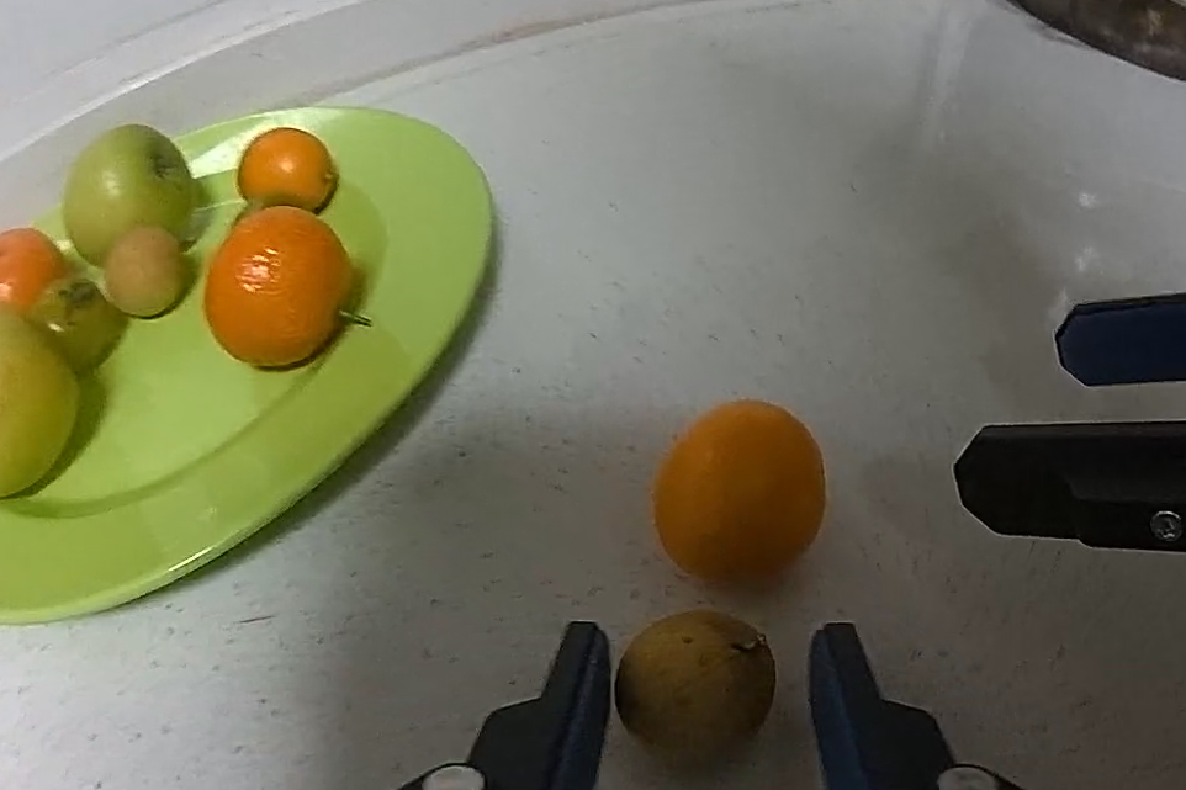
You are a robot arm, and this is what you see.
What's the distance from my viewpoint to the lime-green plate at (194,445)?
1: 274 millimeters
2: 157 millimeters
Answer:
2
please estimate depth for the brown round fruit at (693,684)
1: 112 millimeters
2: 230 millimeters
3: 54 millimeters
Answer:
1
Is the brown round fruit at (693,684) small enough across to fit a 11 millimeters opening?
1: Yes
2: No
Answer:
2
